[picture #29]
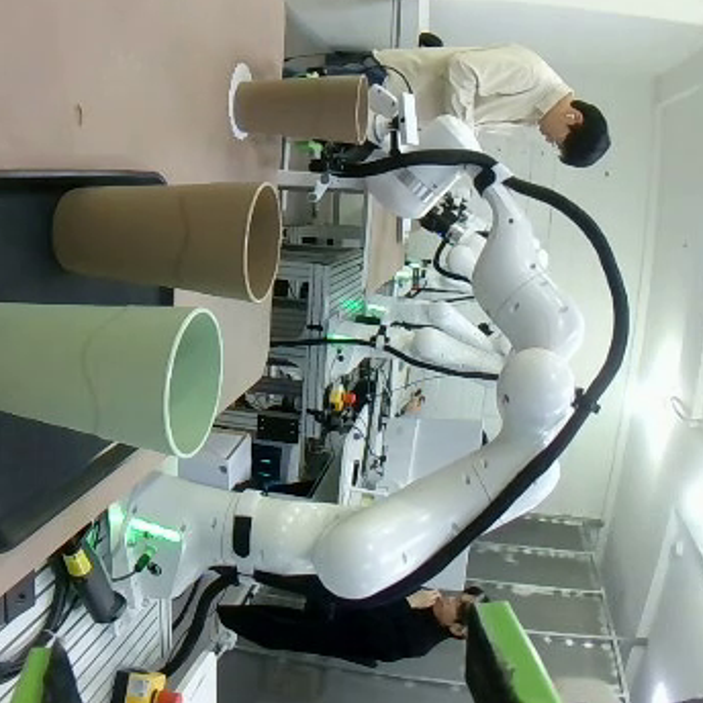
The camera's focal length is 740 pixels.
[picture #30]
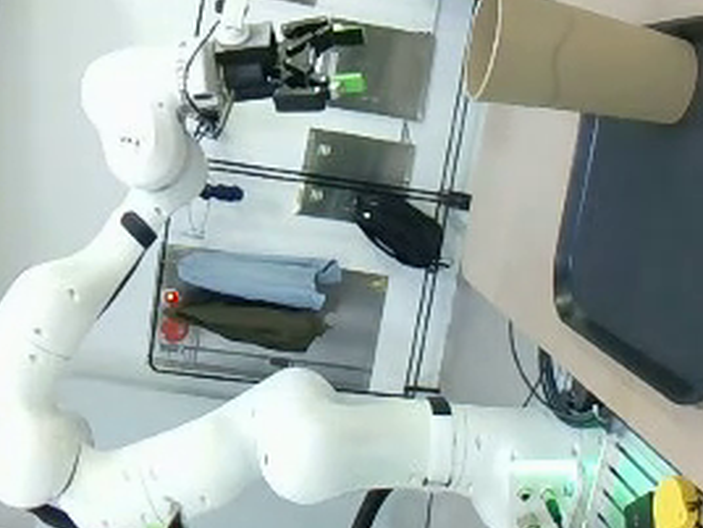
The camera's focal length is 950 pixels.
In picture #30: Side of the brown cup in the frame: right.
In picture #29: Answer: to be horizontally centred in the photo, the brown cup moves right.
